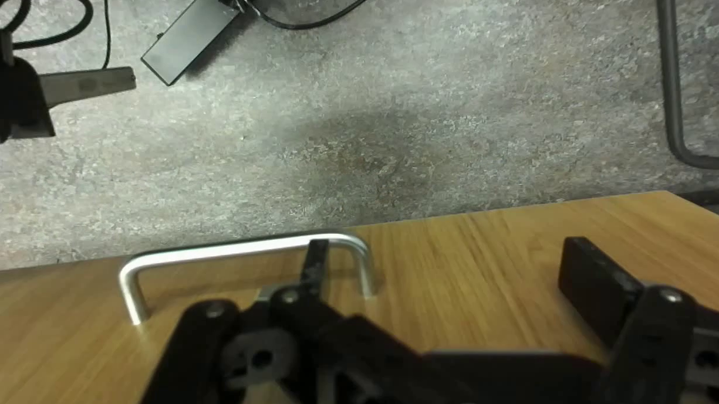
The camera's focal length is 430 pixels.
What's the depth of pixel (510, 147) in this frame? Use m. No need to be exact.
Somewhere near 0.94m.
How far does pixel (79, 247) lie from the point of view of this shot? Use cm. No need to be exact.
Approximately 105cm.
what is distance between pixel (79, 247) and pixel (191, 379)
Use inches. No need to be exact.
About 46in apart.
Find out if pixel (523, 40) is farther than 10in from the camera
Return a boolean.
True
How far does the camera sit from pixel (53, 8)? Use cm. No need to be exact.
Maybe 84cm.
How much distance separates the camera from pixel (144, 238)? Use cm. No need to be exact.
Somewhere near 104cm.
